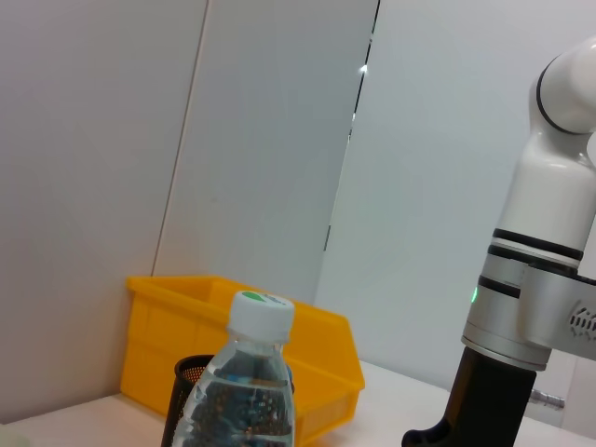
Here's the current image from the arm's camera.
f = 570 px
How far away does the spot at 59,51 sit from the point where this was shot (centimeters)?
Approx. 45.1 cm
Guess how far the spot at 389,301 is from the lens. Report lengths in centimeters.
Approx. 91.4 cm
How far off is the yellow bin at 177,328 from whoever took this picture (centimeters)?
Approx. 53.3 cm
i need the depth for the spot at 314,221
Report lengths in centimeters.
Approx. 91.2 cm
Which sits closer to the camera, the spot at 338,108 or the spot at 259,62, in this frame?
The spot at 259,62
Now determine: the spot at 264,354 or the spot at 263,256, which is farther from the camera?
The spot at 263,256
